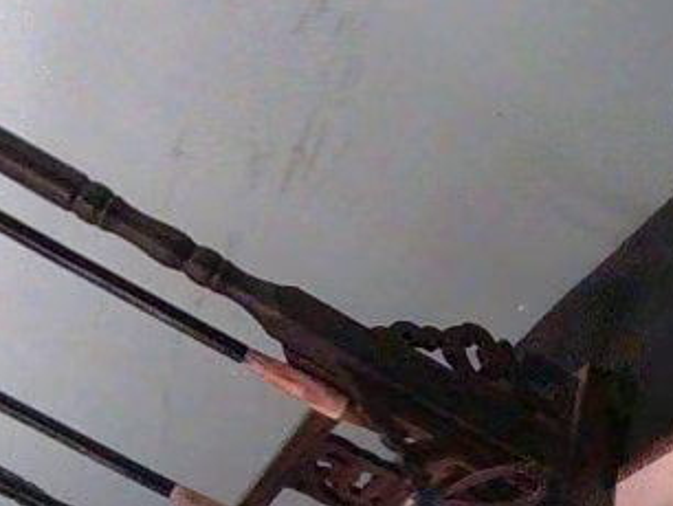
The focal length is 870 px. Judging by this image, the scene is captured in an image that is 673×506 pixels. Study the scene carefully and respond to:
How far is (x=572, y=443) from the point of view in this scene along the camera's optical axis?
0.298 meters

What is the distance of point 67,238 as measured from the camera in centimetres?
56.8

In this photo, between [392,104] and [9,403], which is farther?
[392,104]

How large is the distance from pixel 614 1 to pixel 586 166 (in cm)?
8.1

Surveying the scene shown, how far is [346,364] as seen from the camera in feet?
0.930

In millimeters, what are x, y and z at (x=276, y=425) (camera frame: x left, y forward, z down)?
(46, 648, 131)

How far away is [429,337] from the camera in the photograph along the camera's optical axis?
305 millimetres

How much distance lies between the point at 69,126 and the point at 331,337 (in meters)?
0.278

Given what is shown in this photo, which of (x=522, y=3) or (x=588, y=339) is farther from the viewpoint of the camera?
(x=588, y=339)

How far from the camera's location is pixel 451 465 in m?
0.278

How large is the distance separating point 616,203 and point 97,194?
0.813 ft

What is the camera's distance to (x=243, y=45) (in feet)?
1.389

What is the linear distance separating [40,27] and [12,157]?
0.203 m

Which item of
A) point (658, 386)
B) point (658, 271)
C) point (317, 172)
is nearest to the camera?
point (658, 386)

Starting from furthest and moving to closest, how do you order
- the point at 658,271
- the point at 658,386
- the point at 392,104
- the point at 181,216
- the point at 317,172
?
1. the point at 181,216
2. the point at 317,172
3. the point at 392,104
4. the point at 658,271
5. the point at 658,386

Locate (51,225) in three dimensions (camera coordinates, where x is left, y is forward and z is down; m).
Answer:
(0.181, 0.563, -0.017)

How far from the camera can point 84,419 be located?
73.6cm

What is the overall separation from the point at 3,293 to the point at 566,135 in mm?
432

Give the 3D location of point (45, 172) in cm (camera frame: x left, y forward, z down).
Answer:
(9.1, 27.9, -2.5)

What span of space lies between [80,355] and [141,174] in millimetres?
219

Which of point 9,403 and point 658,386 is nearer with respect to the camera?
point 658,386

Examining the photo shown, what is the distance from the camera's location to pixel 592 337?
1.286ft

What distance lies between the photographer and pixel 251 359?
0.291 meters
